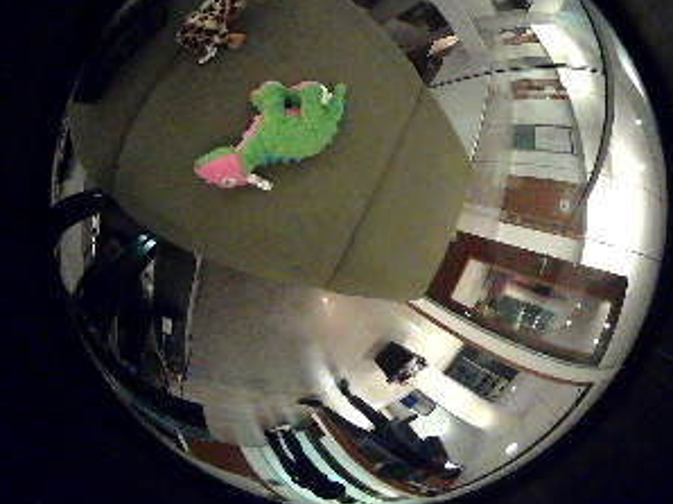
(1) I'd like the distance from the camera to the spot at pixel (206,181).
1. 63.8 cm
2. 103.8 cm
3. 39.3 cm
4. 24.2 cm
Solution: 4
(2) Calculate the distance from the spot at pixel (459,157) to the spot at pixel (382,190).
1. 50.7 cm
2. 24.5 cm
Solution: 1
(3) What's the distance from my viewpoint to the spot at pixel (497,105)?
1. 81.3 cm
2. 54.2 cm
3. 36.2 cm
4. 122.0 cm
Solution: 4
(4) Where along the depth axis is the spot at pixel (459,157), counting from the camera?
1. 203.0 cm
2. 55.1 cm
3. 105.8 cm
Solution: 2
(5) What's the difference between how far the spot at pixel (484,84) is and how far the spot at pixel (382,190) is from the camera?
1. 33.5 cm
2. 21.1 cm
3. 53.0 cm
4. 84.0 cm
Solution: 4
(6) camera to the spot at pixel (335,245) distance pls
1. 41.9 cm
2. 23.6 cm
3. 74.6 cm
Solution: 1
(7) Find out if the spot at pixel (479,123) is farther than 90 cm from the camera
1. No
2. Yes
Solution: 2
